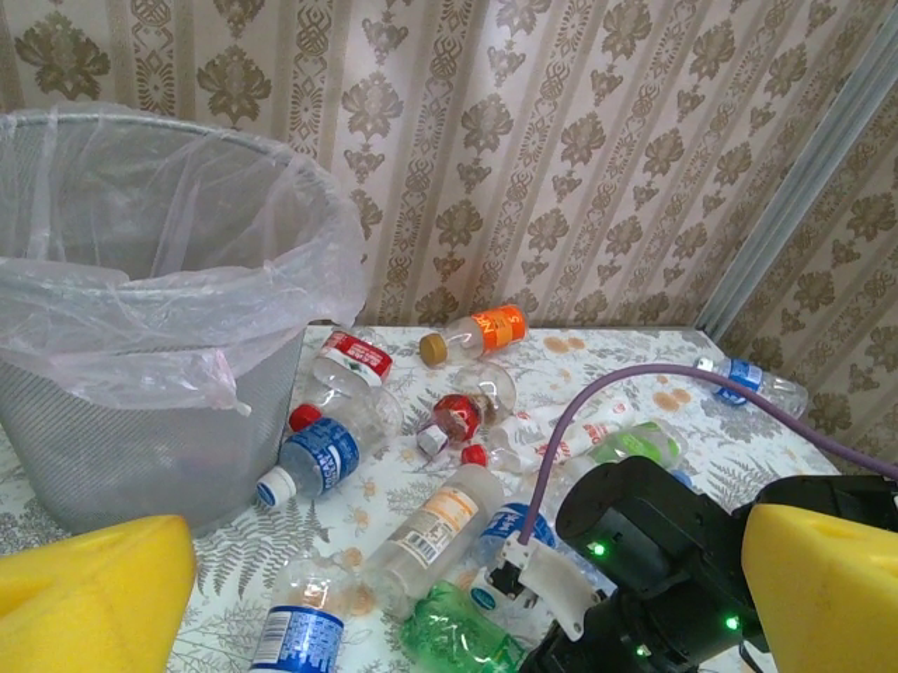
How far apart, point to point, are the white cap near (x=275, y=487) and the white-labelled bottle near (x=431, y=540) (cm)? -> 14.6 centimetres.
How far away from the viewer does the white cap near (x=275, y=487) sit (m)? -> 0.483 metres.
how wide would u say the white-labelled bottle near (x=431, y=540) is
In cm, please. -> 5.6 centimetres.
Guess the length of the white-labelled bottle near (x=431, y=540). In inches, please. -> 6.1 inches.
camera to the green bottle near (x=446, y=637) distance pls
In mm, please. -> 417 millimetres.
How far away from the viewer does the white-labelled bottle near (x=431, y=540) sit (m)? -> 0.465 metres.
